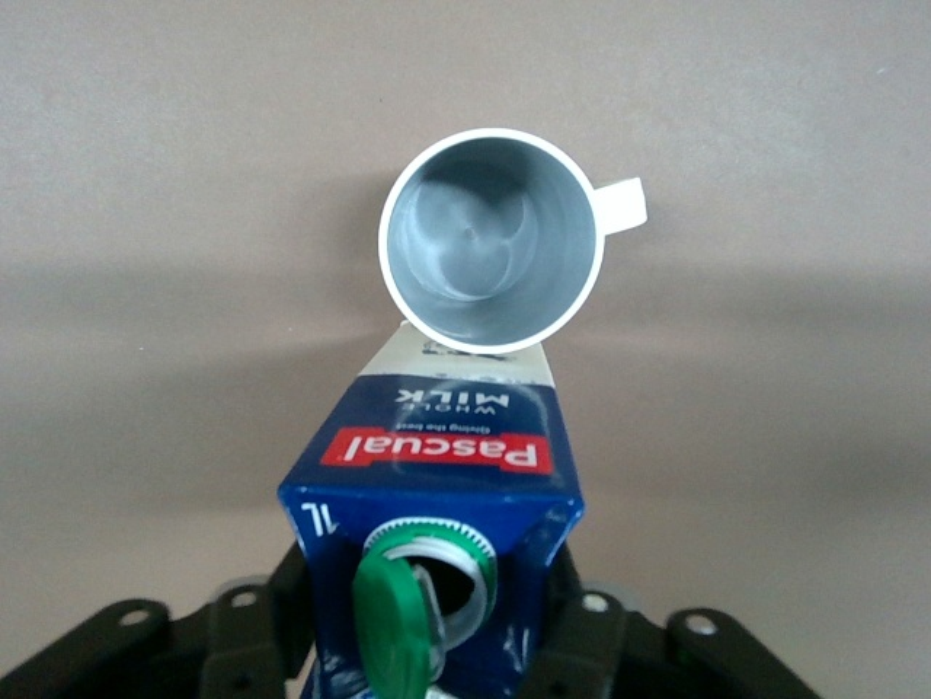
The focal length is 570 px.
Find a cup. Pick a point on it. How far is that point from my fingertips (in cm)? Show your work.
Where the fingertips would meet: at (434, 569), depth ≈ 16.4 cm
Cup: at (492, 232), depth ≈ 29.2 cm
Forward = object depth − fingertip depth = 29.2 − 16.4 = 12.8 cm
Right of the fingertips ≈ 2.2 cm
Down from the fingertips ≈ -12.6 cm
Straight-line distance = √(forward² + right² + down²) = √(12.8² + 2.2² + (-12.6)²) = 18.1 cm
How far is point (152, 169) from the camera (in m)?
0.275
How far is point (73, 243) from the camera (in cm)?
28.1
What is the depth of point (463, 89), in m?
0.276
